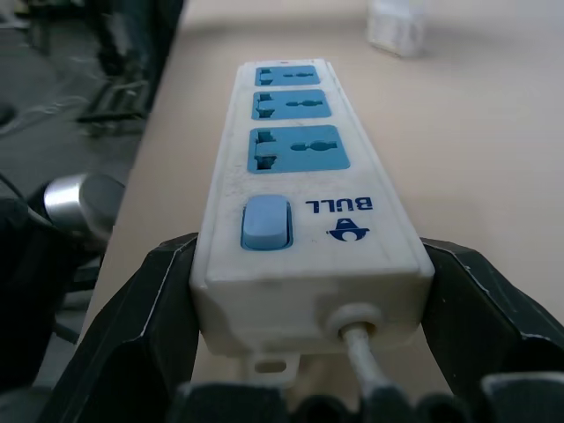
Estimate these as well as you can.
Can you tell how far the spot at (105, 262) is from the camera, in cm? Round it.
15 cm.

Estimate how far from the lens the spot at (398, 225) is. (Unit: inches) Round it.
3 in.

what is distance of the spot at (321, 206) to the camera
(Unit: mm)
95 mm.

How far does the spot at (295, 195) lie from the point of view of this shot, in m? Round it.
0.10 m.

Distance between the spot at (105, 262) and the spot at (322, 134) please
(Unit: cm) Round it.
11 cm.

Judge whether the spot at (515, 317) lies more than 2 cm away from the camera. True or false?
True.

